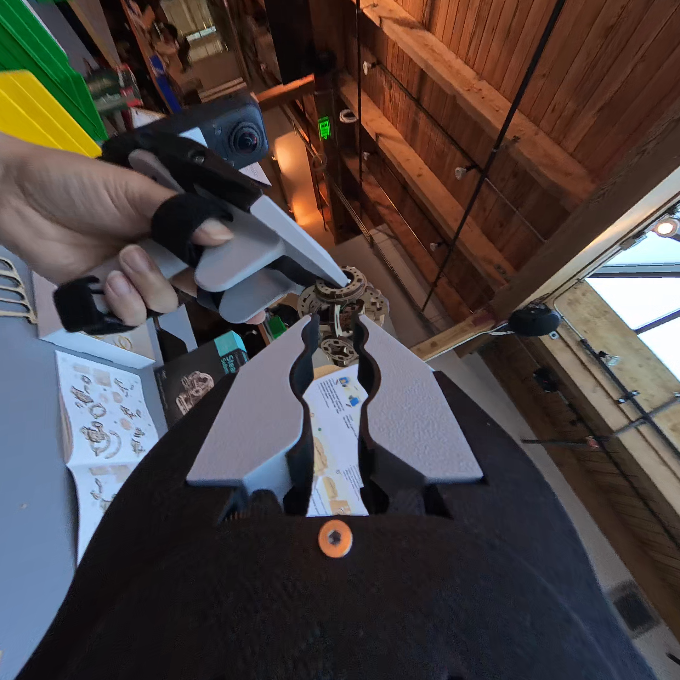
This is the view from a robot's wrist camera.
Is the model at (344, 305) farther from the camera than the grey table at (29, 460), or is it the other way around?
the grey table
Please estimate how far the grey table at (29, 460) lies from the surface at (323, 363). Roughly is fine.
4.39 m
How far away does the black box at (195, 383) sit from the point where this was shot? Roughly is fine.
0.54 m
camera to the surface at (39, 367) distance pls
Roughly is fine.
0.34 m
